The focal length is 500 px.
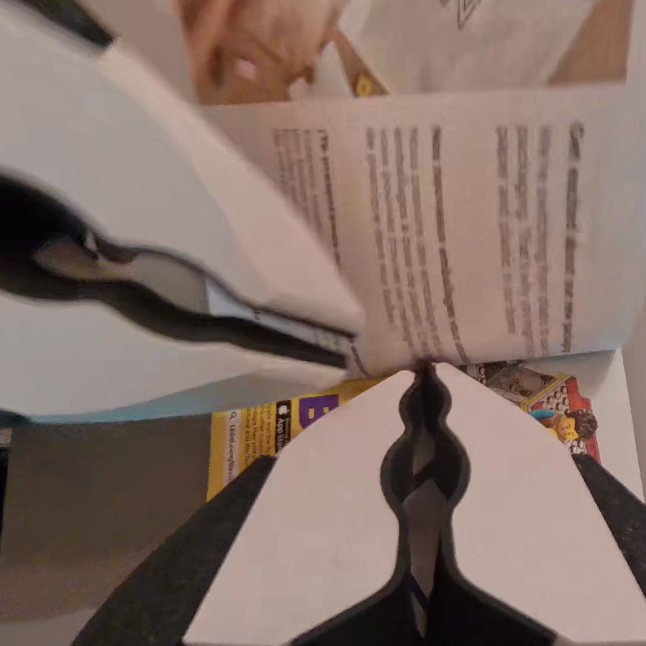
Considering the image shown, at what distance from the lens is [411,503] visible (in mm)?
133

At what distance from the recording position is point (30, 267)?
101 millimetres

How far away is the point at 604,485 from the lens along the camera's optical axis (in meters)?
0.075

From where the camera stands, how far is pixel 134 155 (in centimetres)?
8.8

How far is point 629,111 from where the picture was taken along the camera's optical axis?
8.7 centimetres

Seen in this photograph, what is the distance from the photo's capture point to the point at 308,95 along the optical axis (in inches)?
4.35

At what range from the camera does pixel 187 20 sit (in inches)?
4.91

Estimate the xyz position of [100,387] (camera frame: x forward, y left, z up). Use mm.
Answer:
(97, 36, -13)

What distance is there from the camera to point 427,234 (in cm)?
11.1

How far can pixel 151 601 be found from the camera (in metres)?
0.070
